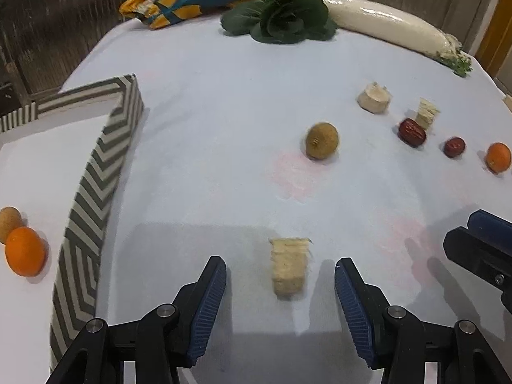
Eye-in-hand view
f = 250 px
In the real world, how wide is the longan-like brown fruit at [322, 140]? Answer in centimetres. 2.4 centimetres
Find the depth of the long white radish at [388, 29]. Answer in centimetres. 32.9 centimetres
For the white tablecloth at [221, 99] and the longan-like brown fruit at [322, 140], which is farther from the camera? The white tablecloth
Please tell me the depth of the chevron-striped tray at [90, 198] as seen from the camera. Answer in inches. 4.3 inches
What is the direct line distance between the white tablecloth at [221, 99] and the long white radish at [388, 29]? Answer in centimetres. 34.3 centimetres
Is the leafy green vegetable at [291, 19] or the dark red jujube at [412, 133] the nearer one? The dark red jujube
